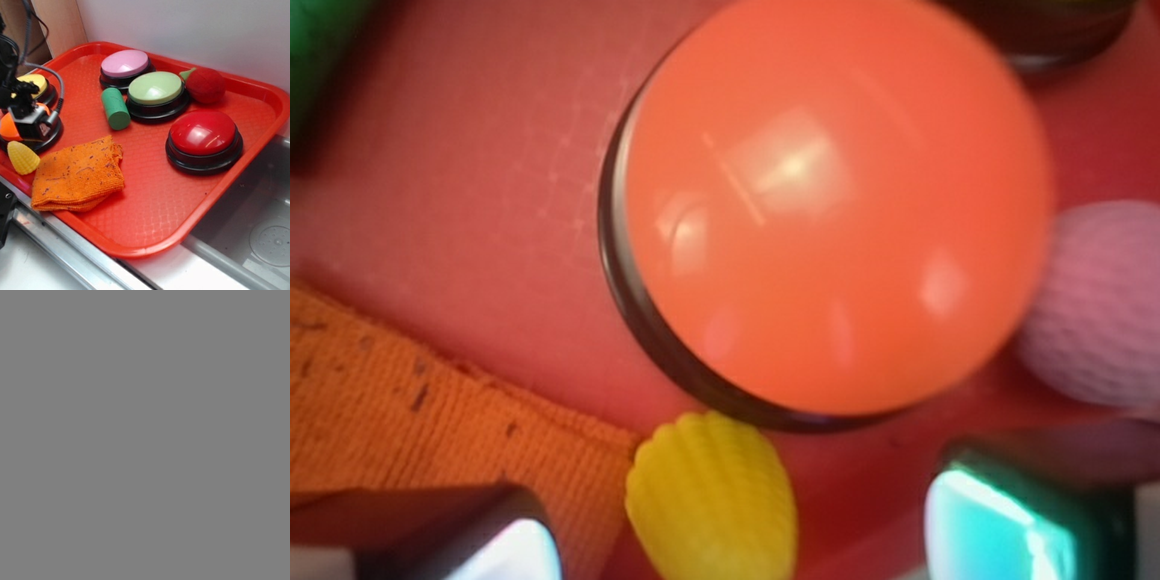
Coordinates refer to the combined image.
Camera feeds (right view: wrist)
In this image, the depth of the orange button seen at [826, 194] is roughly 0.075 m.
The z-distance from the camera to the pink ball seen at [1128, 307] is 0.079 m.
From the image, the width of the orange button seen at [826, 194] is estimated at 0.069 m.
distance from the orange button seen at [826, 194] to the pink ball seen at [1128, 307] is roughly 0.054 m
